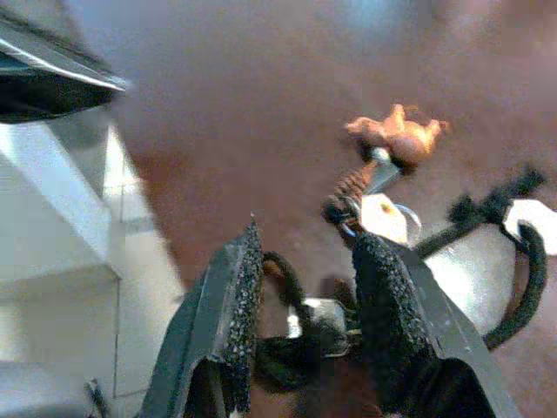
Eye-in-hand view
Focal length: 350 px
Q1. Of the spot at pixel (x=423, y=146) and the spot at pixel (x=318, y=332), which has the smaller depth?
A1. spot at pixel (x=318, y=332)

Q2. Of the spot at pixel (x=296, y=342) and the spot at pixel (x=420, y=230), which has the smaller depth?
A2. spot at pixel (x=296, y=342)

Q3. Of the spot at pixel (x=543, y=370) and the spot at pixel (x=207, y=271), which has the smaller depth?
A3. spot at pixel (x=207, y=271)

